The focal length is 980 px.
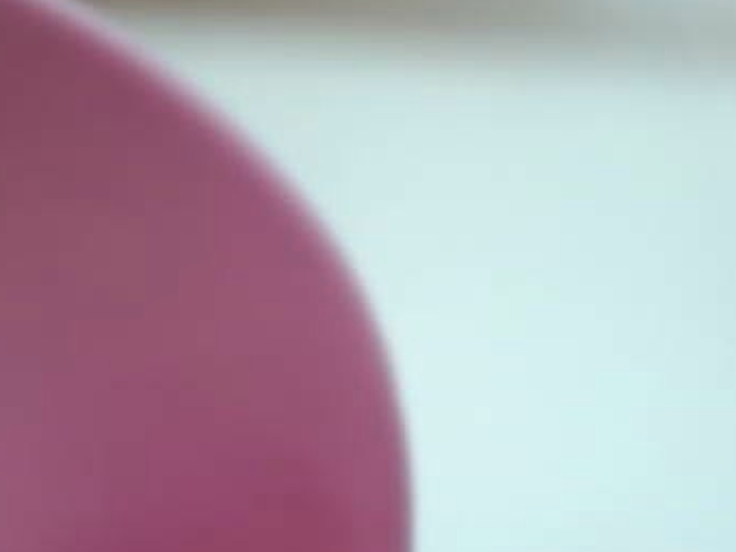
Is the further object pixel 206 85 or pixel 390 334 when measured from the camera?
pixel 206 85

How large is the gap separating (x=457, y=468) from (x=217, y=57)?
0.191m

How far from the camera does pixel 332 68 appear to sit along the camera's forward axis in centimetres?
37.6

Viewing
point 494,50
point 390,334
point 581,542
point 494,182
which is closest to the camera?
point 581,542

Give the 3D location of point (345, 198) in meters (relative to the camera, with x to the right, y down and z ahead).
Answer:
(-0.008, -0.026, 0.334)

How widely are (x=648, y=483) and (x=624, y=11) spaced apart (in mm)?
218

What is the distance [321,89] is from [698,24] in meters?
0.162

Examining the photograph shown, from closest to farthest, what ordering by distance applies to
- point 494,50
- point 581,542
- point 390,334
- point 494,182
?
point 581,542
point 390,334
point 494,182
point 494,50

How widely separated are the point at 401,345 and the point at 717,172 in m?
0.141

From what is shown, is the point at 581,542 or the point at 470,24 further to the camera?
the point at 470,24

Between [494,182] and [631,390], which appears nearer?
[631,390]

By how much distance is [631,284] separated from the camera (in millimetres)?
317

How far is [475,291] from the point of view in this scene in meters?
0.312

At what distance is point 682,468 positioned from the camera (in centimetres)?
27.6

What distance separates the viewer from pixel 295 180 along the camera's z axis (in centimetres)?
33.8

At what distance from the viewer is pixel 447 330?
0.302m

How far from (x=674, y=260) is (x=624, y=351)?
0.143 feet

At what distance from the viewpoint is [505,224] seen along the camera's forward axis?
331 millimetres

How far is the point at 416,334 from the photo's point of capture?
300 mm

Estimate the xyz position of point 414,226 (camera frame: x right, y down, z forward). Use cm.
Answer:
(1.6, -1.7, 32.8)

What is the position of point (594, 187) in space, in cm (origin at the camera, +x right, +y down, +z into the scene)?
(8.0, -3.1, 34.4)

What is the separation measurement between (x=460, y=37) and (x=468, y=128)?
5.2 cm

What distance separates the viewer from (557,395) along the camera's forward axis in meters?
0.289
